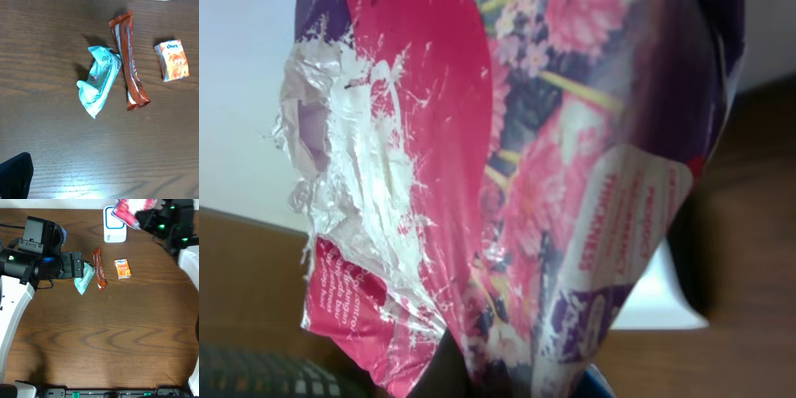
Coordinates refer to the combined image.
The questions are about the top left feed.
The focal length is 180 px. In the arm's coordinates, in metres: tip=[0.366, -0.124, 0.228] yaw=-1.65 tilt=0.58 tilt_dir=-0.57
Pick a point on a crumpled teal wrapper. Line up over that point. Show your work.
Crumpled teal wrapper: at (99, 81)
Spot straight below the gripper: (77, 124)
Gap right in the picture ≈ 0.029 m
Gap up in the picture ≈ 0.073 m
Picture right, in the arm's axes = (cos(yaw), sin(yaw)) = (cos(-1.65), sin(-1.65)) = (-0.079, -0.997)
Picture up, in the arm's axes = (-sin(yaw), cos(yaw)) = (0.997, -0.079)
Move = gap right × picture right + gap up × picture up = 0.029 × (-0.079, -0.997) + 0.073 × (0.997, -0.079) = (0.070, -0.035) m
New position = tip + move = (0.366, -0.124) + (0.070, -0.035) = (0.436, -0.159) m
Distance to move = √(0.070² + (-0.035)²) = 0.078 m
Lined up to begin with (within 0.02 m)? 0.078 ≥ 0.02, so no
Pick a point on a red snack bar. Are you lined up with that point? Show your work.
Red snack bar: at (129, 61)
Spot straight below the gripper: (77, 124)
Gap right in the picture ≈ 0.085 m
Gap up in the picture ≈ 0.115 m
Picture right, in the arm's axes = (cos(yaw), sin(yaw)) = (cos(-1.65), sin(-1.65)) = (-0.079, -0.997)
Picture up, in the arm's axes = (-sin(yaw), cos(yaw)) = (0.997, -0.079)
Move = gap right × picture right + gap up × picture up = 0.085 × (-0.079, -0.997) + 0.115 × (0.997, -0.079) = (0.108, -0.094) m
New position = tip + move = (0.366, -0.124) + (0.108, -0.094) = (0.474, -0.218) m
Distance to move = √(0.108² + (-0.094)²) = 0.143 m
Lined up (within 0.02 m)? 0.143 ≥ 0.02, so no
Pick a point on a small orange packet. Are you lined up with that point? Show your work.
Small orange packet: at (172, 59)
Spot straight below the gripper: (77, 124)
Gap right in the picture ≈ 0.168 m
Gap up in the picture ≈ 0.122 m
Picture right, in the arm's axes = (cos(yaw), sin(yaw)) = (cos(-1.65), sin(-1.65)) = (-0.079, -0.997)
Picture up, in the arm's axes = (-sin(yaw), cos(yaw)) = (0.997, -0.079)
Move = gap right × picture right + gap up × picture up = 0.168 × (-0.079, -0.997) + 0.122 × (0.997, -0.079) = (0.108, -0.177) m
New position = tip + move = (0.366, -0.124) + (0.108, -0.177) = (0.474, -0.301) m
Distance to move = √(0.108² + (-0.177)²) = 0.207 m
Lined up (within 0.02 m)? 0.207 ≥ 0.02, so no
